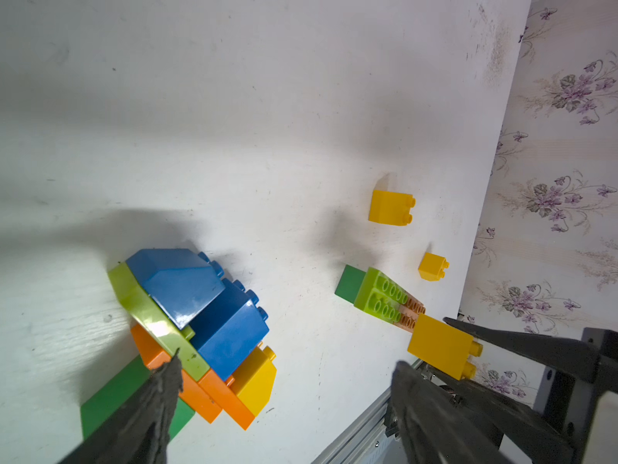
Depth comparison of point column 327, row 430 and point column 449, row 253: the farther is point column 449, row 253.
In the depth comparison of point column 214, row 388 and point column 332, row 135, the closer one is point column 214, row 388.
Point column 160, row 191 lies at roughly 13.0 cm from the camera.
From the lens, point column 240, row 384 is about 16.3 cm away.
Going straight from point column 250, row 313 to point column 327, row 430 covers 26.2 cm.
